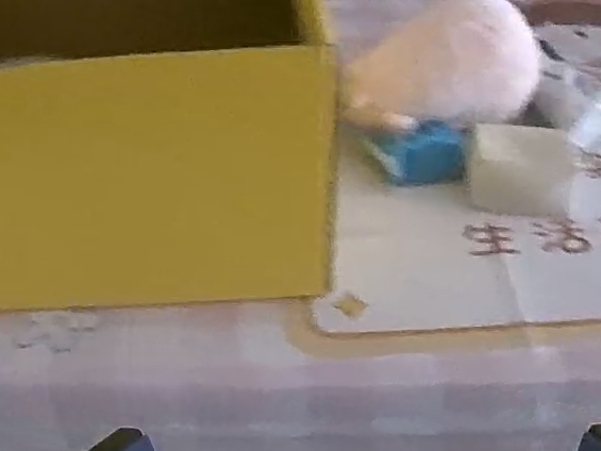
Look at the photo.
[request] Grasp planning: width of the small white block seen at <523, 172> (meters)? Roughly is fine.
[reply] Approximately 0.06 meters
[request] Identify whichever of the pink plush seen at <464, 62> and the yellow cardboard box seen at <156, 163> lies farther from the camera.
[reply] The pink plush
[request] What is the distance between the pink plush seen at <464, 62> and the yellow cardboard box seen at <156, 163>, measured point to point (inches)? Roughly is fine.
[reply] Approximately 7 inches
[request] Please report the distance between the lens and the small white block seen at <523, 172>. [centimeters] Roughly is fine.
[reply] Approximately 39 centimeters
